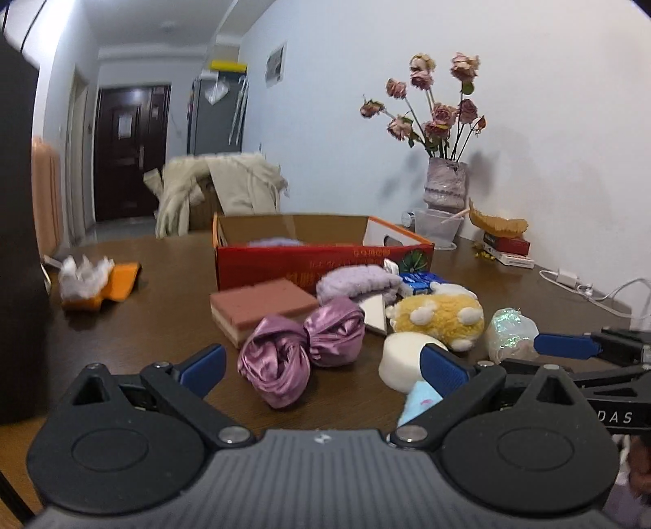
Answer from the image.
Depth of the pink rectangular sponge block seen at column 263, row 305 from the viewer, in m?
Maybe 0.303 meters.

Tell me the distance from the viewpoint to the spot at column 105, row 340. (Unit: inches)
I'd say 10.0 inches.

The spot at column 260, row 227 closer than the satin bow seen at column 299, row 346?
no

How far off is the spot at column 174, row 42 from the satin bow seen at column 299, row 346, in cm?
It's about 471.0 centimeters.

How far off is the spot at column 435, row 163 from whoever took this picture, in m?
It's 0.842 meters away.

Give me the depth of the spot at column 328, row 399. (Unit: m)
I'd say 0.230 meters.

